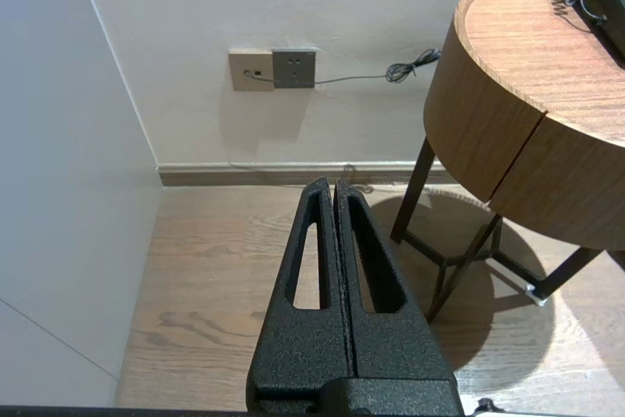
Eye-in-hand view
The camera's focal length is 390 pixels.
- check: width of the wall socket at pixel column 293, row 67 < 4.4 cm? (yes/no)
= no
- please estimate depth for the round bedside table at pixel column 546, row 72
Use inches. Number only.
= 17.7
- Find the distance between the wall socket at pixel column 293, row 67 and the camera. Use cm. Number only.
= 81.1
